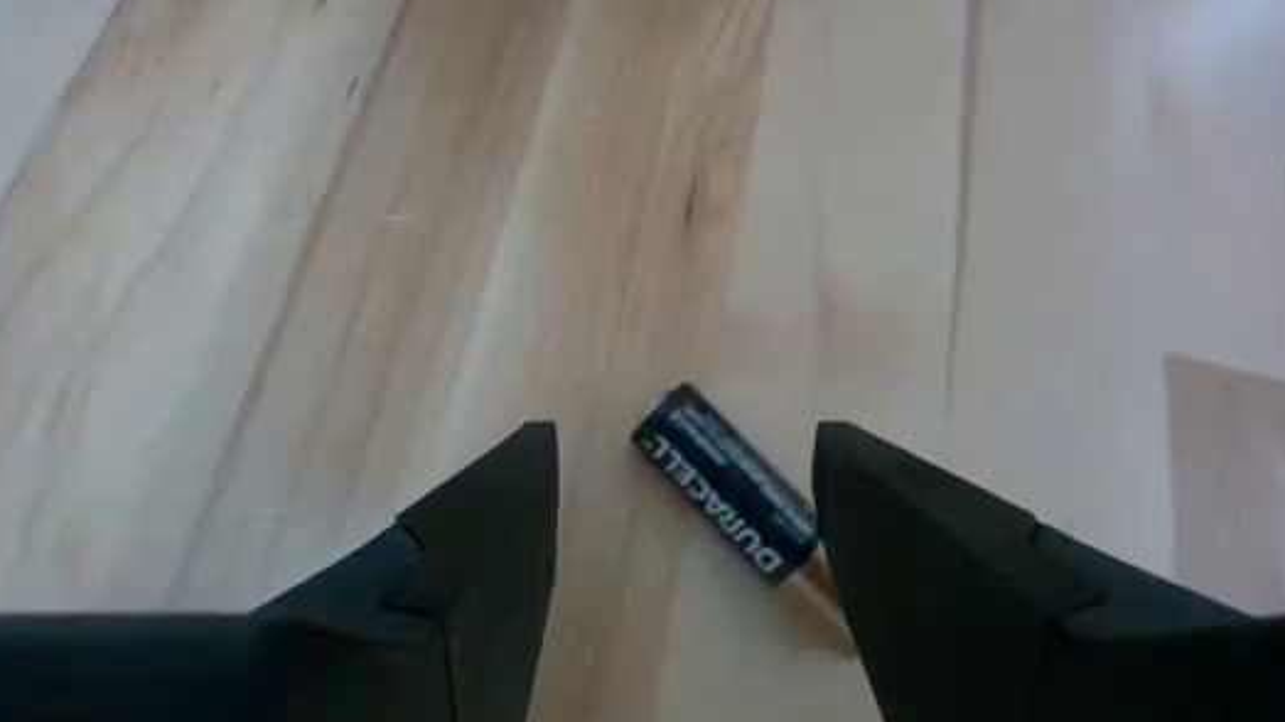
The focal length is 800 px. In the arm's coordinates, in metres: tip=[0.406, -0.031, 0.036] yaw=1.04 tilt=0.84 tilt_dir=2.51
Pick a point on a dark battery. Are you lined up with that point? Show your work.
Dark battery: pixel (691, 443)
Where the gripper would land if lowered vertically: (654, 514)
Gap right in the image ≈ 0.004 m
Gap up in the image ≈ 0.008 m
Image right, in the arm's axes = (cos(yaw), sin(yaw)) = (cos(1.04), sin(1.04)) = (0.506, 0.862)
Image up, in the arm's axes = (-sin(yaw), cos(yaw)) = (-0.862, 0.506)
Move = gap right * image right + gap up * image up = 0.004 * (0.506, 0.862) + 0.008 * (-0.862, 0.506) = (-0.005, 0.007) m
Goal = tip + move = (0.406, -0.031) + (-0.005, 0.007) = (0.401, -0.024) m
Length of the move = sqrt((-0.005)^2 + 0.007^2) = 0.009 m
Lined up (within 0.02 m)? 0.009 < 0.02, so yes
